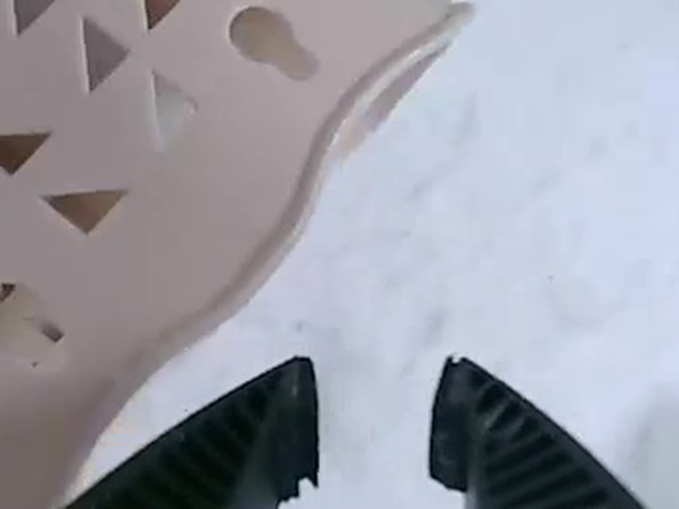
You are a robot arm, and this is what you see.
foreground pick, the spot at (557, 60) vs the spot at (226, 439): the spot at (226, 439)
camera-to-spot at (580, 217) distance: 0.26 m
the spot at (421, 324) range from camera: 0.24 m
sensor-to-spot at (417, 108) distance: 0.25 m
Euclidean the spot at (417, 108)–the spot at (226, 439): 0.15 m
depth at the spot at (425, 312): 0.24 m
